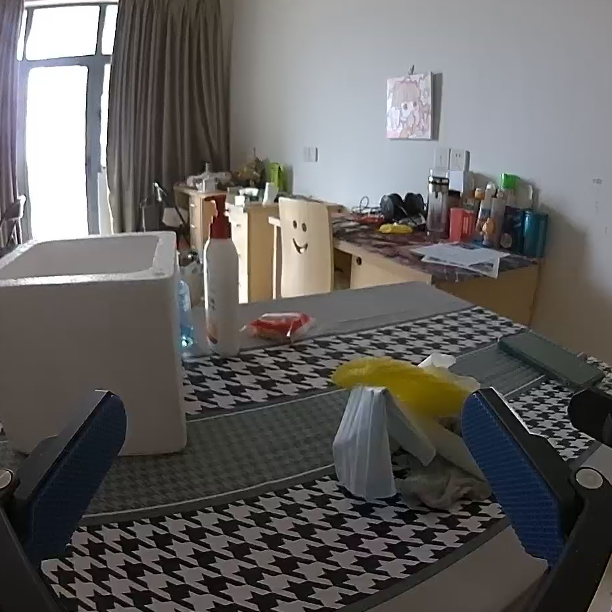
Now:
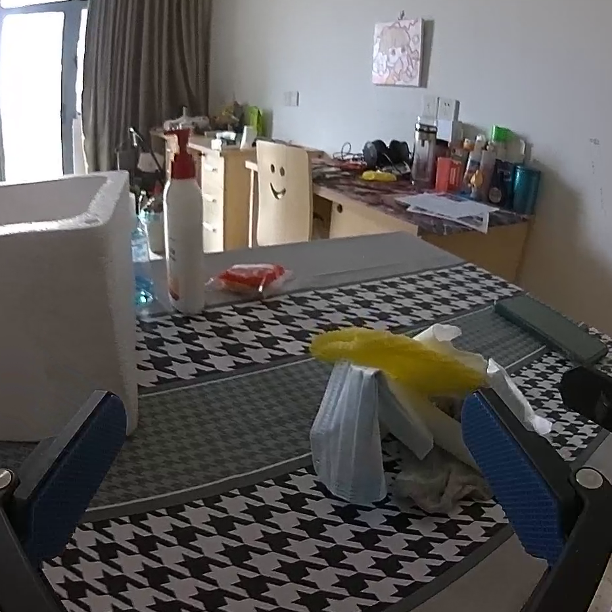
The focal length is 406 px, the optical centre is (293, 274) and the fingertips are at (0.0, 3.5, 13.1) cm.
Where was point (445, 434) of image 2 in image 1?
[446, 446]
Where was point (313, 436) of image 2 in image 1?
[335, 447]
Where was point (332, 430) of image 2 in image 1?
[349, 440]
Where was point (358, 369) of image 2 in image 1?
[370, 389]
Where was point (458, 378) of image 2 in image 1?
[456, 398]
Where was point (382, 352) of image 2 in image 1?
[389, 376]
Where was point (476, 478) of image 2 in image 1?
[474, 481]
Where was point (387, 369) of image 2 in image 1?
[394, 390]
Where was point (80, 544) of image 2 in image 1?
[139, 535]
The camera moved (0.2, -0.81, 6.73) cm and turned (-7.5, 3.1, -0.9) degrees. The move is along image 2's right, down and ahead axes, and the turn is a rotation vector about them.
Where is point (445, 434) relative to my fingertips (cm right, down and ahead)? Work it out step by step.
Match in image 1: (446, 446)
Lens distortion: too large to triangulate
Estimated depth ≈ 25.6 cm
Right of the camera ≈ 10.7 cm
Down from the camera ≈ 11.3 cm
Offset = (right, down, depth) - fingertips = (10.7, 11.3, 25.6) - (0.0, 3.5, 13.1) = (10.7, 7.8, 12.5) cm
Between the fingers? no
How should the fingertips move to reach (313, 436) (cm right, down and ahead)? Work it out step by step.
Match in image 1: (335, 447)
Lens distortion: too large to triangulate
Estimated depth ≈ 24.4 cm
Right of the camera ≈ 1.3 cm
Down from the camera ≈ 10.3 cm
Offset = (right, down, depth) - fingertips = (1.3, 10.3, 24.4) - (0.0, 3.5, 13.1) = (1.3, 6.8, 11.3) cm
Between the fingers? no
